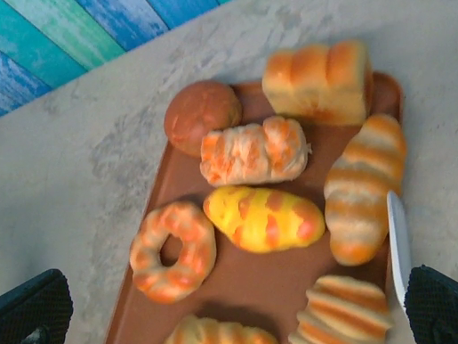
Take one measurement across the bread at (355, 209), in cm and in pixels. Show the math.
Real size ~ 13.0 cm
Endpoints: (338, 262), (386, 115)
Size in pixels = sqrt((386 - 338)**2 + (262 - 115)**2) = 155 px
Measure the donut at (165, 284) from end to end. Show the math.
Real size ~ 10.1 cm
Endpoints: (172, 202), (172, 302)
Size in pixels = 302 - 202 = 100 px
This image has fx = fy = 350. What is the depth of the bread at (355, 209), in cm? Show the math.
Distance from the camera = focal length * real size / size in pixels = 350 * 13.0 / 155 = 29.4 cm
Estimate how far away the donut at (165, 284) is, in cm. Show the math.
Distance from the camera = focal length * real size / size in pixels = 350 * 10.1 / 100 = 35.4 cm
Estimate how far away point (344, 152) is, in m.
0.305
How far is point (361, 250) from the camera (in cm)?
26.9
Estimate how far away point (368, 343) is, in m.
0.235
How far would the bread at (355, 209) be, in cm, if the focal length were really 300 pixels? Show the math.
Distance from the camera = focal length * real size / size in pixels = 300 * 13.0 / 155 = 25.2 cm
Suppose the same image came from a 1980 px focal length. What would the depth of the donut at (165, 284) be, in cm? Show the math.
Distance from the camera = focal length * real size / size in pixels = 1980 * 10.1 / 100 = 200.0 cm
